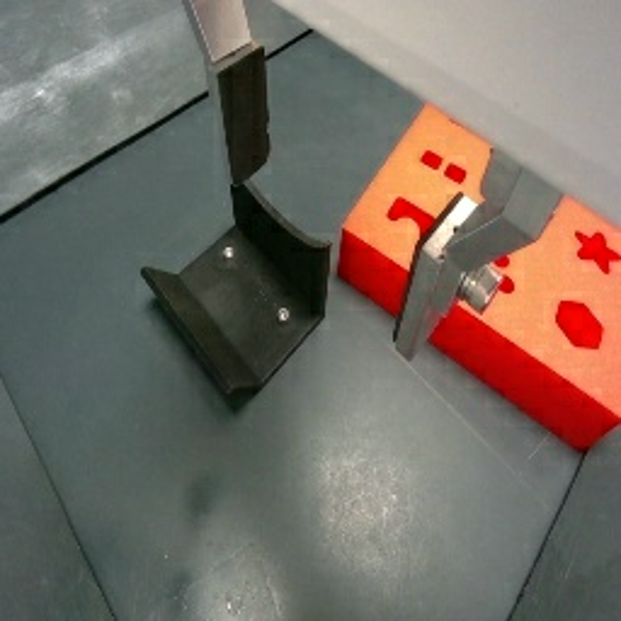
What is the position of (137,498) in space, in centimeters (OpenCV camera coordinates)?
(-12.1, 10.3, 27.3)

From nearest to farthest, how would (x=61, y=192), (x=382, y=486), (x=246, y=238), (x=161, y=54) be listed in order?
1. (x=382, y=486)
2. (x=246, y=238)
3. (x=61, y=192)
4. (x=161, y=54)

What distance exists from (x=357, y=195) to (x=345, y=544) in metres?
0.27

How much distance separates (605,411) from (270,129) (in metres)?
0.39

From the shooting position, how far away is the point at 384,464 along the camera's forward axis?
0.29 meters

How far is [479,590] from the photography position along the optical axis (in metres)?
0.25

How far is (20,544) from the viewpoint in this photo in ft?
0.76

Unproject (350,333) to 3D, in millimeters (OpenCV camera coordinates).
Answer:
(42, 16, 339)

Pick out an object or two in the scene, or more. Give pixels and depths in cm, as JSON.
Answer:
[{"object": "board", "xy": [539, 314], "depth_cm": 29.2}, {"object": "fixture", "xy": [238, 309], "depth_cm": 33.9}]

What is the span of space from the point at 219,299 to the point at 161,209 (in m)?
0.12

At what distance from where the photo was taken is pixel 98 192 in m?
0.41

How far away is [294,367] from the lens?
12.73 inches

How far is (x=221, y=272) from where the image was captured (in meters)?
0.36

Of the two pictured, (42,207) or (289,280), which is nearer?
(289,280)

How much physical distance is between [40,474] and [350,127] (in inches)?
16.22

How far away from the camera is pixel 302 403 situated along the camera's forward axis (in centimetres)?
30.9

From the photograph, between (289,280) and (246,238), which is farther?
(246,238)

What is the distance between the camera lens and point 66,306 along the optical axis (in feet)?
1.13
